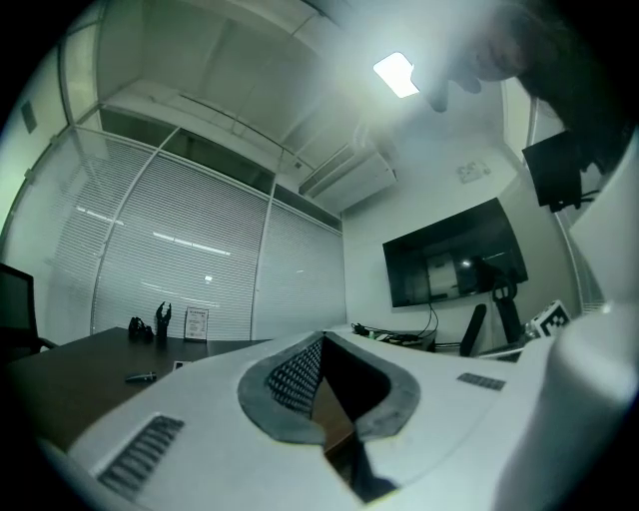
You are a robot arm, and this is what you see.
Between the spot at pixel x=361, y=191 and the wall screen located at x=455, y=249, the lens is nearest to the wall screen located at x=455, y=249.
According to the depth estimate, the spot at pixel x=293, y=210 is 1.8 m from the camera.
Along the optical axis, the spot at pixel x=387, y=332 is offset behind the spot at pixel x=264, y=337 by 0.2 m.
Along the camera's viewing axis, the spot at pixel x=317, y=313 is 1.7 m out.
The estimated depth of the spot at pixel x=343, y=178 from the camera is 1.8 m.
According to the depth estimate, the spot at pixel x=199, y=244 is 1.0 m from the camera.
